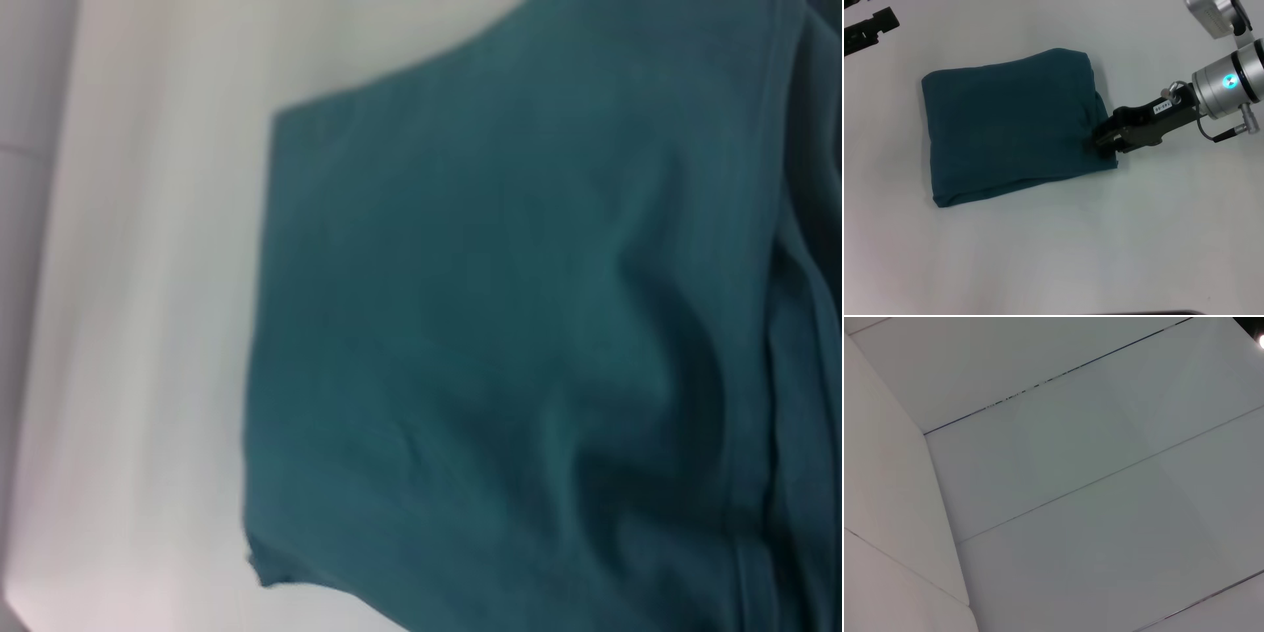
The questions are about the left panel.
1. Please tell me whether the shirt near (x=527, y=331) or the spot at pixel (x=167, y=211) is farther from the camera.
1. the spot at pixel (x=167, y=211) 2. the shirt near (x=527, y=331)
1
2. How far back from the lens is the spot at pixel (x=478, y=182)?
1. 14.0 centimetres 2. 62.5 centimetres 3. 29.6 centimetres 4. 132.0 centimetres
3
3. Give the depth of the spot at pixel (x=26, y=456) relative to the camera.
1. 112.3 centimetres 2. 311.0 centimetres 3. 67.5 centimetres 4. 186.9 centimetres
3
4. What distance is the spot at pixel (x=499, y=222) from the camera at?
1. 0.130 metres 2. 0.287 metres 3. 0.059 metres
2
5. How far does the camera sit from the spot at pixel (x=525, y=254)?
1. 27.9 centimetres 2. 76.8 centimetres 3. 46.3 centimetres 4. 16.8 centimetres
1
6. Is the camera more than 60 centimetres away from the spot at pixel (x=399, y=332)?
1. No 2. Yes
1
